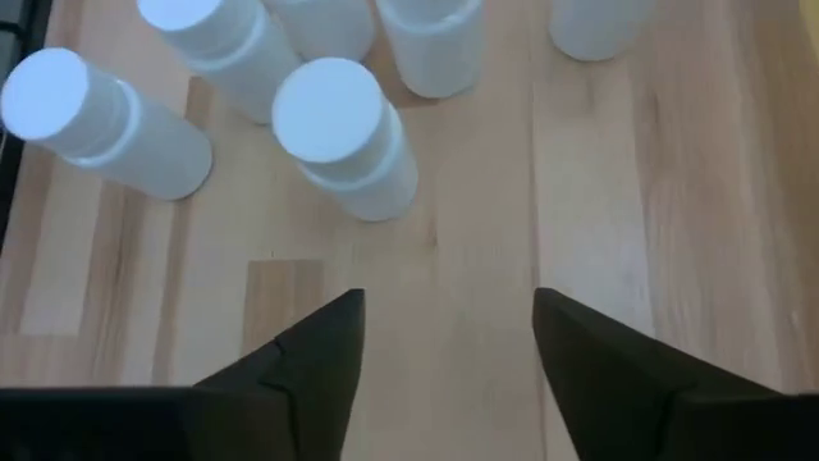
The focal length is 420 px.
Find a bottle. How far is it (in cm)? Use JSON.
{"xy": [72, 109], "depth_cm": 14.3}
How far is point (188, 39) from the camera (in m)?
0.148
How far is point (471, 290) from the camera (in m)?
0.181
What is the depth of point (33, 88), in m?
0.147
